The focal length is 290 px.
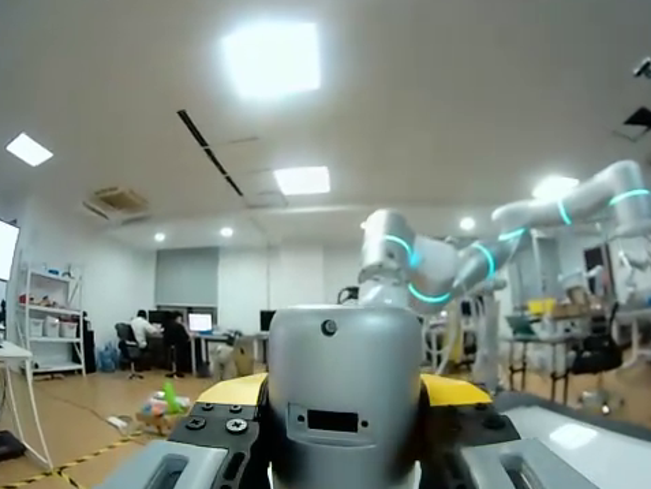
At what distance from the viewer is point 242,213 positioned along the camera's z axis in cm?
408.6

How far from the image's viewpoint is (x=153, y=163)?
2.695 meters

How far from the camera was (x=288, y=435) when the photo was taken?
7.0 centimetres

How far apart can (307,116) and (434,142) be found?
129.6 centimetres

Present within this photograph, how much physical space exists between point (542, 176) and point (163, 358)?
6609 mm

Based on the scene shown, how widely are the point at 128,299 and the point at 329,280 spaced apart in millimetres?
3785

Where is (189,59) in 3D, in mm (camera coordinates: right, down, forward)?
(-969, -1273, 1537)

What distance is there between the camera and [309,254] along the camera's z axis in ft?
16.798

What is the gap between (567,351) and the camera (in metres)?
1.607

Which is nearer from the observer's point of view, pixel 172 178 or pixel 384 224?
pixel 384 224

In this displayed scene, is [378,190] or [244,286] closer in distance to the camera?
[378,190]

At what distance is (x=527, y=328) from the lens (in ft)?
6.226

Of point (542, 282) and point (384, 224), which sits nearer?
point (384, 224)

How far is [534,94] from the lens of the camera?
175.5 cm

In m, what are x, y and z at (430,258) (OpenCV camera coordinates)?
(0.216, 0.029, 0.570)

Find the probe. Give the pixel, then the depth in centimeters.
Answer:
(343, 435), 6.7 centimeters

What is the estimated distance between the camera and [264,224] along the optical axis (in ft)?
14.780

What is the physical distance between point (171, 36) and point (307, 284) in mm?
4263
